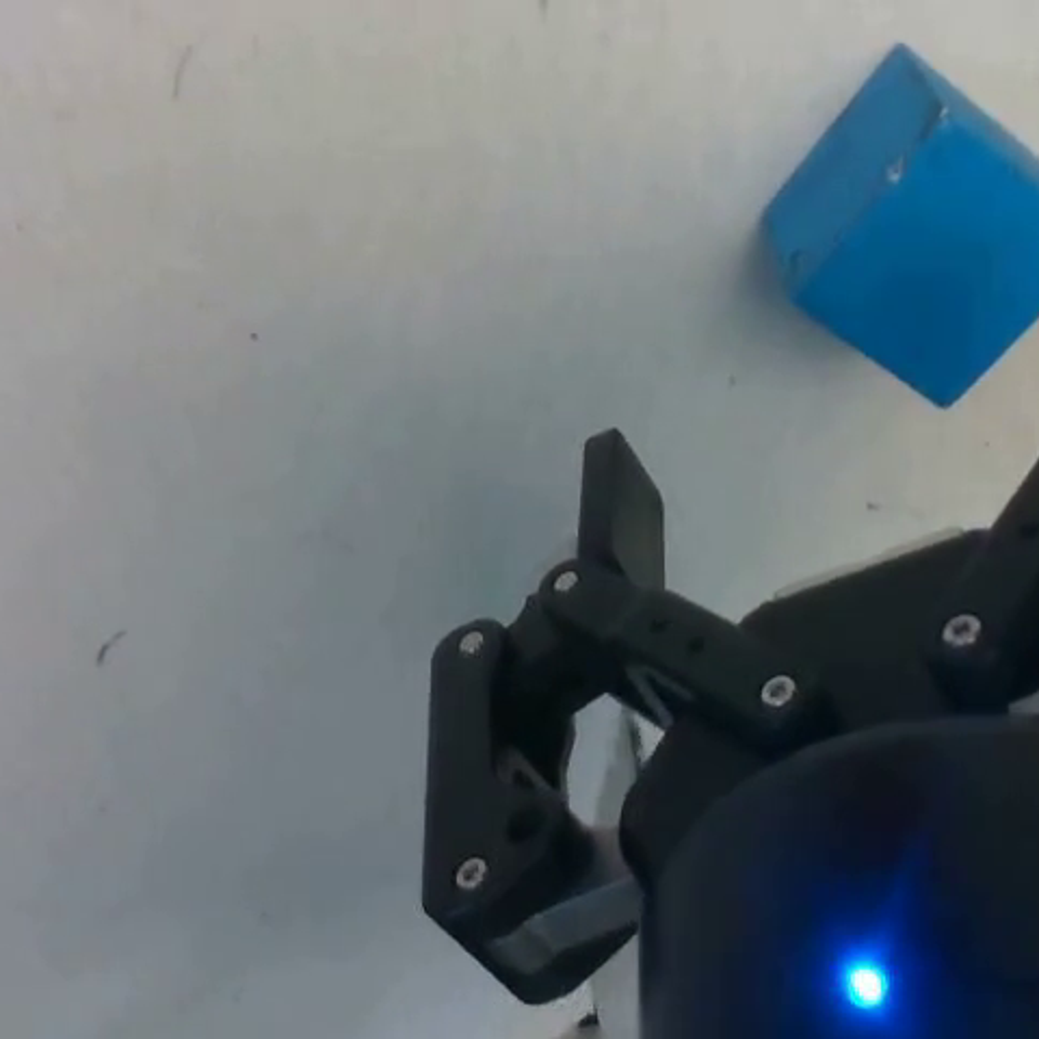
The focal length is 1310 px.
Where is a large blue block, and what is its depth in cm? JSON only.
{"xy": [923, 224], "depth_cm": 27.4}
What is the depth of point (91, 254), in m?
0.31
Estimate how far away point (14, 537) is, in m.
0.36
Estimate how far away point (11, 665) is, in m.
0.39
